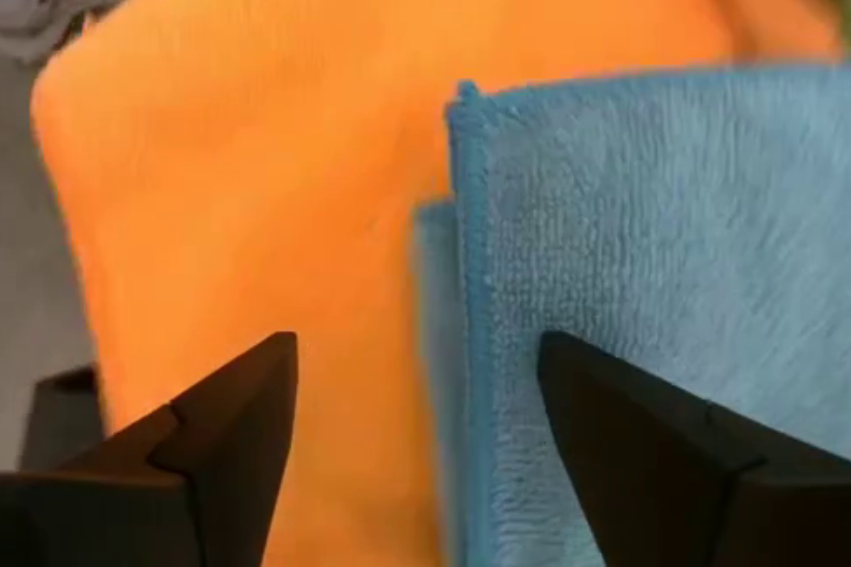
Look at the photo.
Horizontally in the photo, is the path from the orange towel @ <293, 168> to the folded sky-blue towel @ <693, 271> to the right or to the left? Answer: Right.
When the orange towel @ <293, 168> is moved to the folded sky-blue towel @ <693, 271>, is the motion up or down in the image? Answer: Down.
